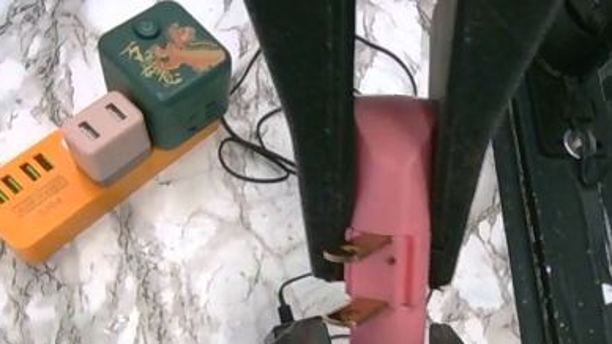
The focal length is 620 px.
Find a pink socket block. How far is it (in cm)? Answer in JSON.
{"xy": [396, 127], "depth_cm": 11.4}
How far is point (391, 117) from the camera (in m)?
0.115
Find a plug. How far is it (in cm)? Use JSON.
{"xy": [108, 142], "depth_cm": 34.1}
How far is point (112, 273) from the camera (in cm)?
39.3
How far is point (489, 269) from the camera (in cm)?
47.1
